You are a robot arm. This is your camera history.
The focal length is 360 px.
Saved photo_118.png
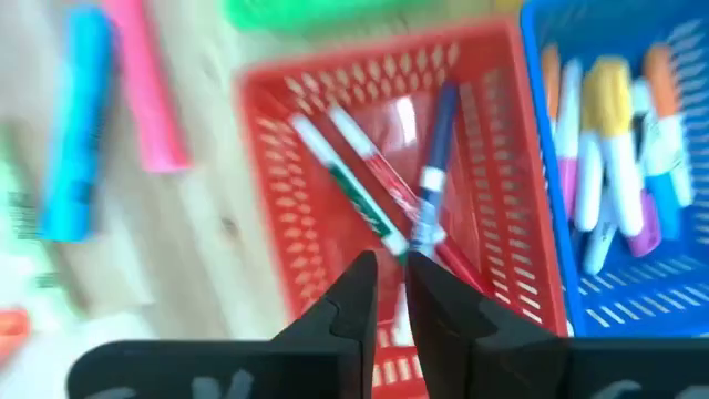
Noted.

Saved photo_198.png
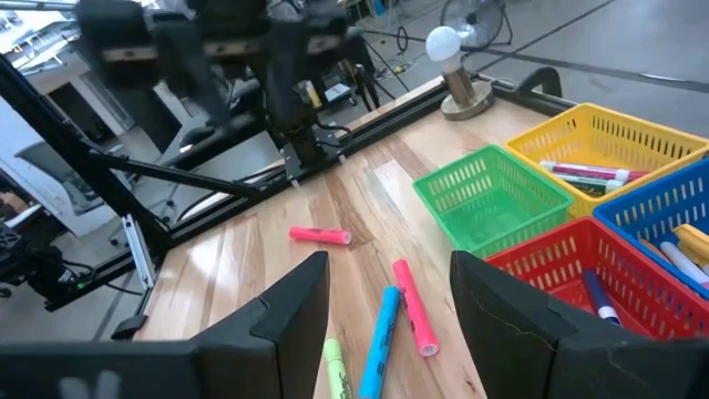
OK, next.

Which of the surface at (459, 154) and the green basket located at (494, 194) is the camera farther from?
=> The surface at (459, 154).
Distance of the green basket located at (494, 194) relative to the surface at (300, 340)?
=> 0.424 m.
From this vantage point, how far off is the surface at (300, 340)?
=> 0.072 m.
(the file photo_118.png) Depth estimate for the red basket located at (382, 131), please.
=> 0.196 m.
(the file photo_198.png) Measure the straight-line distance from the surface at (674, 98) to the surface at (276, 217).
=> 2.168 m.
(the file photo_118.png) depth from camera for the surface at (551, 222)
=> 0.148 m.
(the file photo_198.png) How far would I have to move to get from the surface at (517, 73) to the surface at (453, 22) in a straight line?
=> 1.032 m.
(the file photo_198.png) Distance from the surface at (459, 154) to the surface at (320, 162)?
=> 0.280 m.
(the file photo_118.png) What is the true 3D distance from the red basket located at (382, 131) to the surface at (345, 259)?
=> 0.074 m.
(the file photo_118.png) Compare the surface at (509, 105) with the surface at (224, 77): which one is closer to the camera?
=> The surface at (509, 105).
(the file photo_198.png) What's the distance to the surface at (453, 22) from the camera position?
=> 3.422 m.
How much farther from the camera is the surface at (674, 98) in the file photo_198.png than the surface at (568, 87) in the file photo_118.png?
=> 1.616 m.
